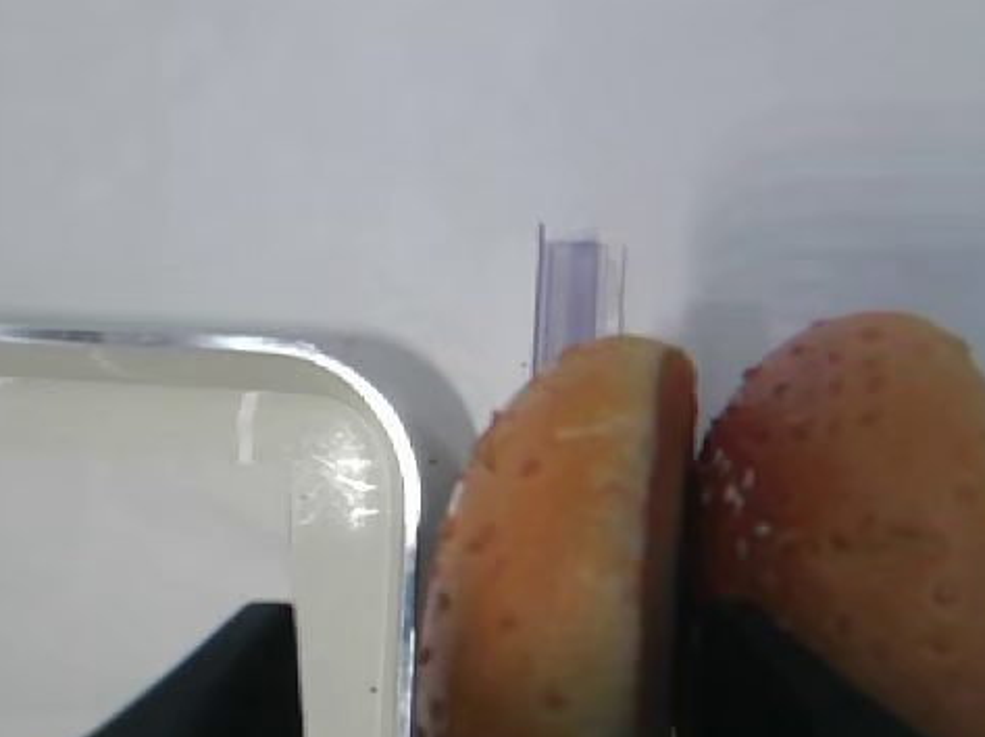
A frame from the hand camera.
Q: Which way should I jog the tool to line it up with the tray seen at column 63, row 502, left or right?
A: left
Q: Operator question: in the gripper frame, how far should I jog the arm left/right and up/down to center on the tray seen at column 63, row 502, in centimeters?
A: left by 9.4 / down by 2.1
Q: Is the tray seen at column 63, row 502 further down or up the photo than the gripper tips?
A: up
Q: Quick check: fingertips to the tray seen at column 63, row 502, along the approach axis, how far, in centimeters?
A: 9.8
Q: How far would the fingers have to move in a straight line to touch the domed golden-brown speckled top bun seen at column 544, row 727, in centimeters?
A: 2.6
